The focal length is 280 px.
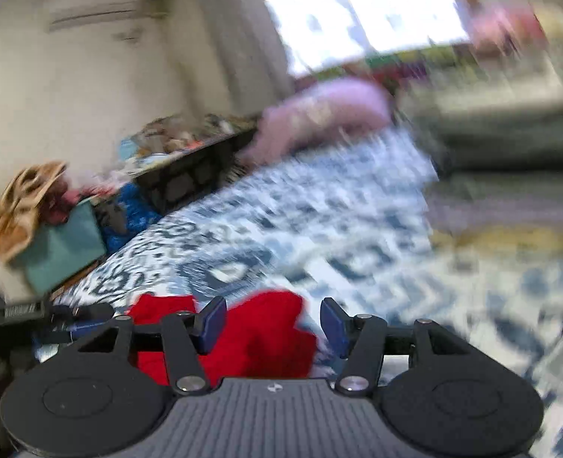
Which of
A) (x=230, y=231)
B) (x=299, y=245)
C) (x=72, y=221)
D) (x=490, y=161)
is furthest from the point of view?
(x=72, y=221)

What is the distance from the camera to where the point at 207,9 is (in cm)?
148.9

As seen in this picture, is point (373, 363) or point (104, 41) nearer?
point (373, 363)

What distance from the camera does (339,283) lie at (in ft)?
1.02

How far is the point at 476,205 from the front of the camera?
25.7 cm

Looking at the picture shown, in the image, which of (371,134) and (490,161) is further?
(371,134)

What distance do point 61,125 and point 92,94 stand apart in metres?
0.33

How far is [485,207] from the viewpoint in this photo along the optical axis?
25.0 centimetres

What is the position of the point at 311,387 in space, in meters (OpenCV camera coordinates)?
(0.007, 0.035, 0.055)

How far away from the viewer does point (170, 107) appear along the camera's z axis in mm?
1967

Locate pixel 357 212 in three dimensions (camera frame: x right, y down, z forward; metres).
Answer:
(0.129, -0.029, 0.464)

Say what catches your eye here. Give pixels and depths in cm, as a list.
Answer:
- teal box (60,246): 99.4 cm

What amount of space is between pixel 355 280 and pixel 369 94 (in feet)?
3.62

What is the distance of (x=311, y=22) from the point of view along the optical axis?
1368 millimetres

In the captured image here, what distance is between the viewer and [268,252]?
43.0 cm

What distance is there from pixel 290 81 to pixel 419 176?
1359mm

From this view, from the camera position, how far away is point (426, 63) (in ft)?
3.75

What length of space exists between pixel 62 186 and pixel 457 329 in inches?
60.34
